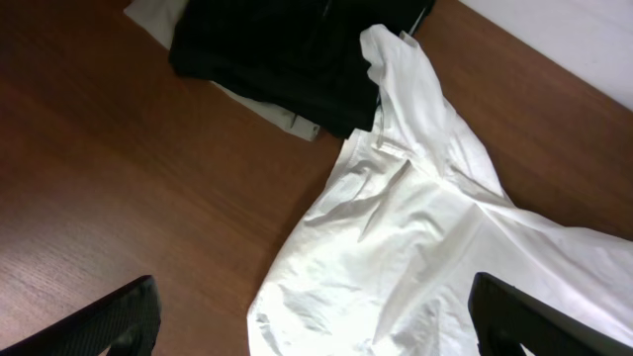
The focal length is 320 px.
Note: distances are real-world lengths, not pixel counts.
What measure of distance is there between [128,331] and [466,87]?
18.36 inches

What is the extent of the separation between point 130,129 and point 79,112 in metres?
0.07

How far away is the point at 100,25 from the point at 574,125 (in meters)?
0.65

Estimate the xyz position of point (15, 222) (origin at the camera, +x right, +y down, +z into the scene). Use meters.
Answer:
(-0.374, 0.054, 0.393)

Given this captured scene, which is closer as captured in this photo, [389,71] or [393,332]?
[389,71]

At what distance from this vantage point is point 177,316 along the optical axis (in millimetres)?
396

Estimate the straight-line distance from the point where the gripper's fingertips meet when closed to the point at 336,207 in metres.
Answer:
0.32

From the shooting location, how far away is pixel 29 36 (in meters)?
0.41

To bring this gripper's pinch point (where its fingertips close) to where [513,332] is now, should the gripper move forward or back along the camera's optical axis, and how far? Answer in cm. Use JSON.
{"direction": "back", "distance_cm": 2.0}

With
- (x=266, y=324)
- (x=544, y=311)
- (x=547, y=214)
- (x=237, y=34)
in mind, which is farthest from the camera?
(x=547, y=214)

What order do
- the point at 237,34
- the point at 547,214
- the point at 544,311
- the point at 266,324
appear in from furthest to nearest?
the point at 547,214, the point at 266,324, the point at 237,34, the point at 544,311

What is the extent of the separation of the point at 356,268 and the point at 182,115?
0.975 feet

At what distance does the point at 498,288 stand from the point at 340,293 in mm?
343

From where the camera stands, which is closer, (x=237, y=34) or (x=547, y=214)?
(x=237, y=34)

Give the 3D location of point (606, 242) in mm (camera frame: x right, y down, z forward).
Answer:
(391, 86, 429)

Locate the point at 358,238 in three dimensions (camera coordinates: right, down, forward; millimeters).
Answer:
(51, 74, 400)

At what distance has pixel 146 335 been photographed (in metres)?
0.09

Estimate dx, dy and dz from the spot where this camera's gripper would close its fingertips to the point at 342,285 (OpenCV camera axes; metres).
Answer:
(0.033, 0.100, 0.310)

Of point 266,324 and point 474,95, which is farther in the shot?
point 474,95

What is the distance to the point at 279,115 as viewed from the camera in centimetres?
39.8

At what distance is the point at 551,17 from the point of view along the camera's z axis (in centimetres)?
38.7

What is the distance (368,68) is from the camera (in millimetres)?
381

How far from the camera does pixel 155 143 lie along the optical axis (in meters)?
0.41

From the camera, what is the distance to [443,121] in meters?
0.40

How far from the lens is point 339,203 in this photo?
0.41 meters

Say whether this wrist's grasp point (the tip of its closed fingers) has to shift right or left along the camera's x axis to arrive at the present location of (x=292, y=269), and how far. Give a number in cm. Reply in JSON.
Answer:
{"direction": "left", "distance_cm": 3.0}
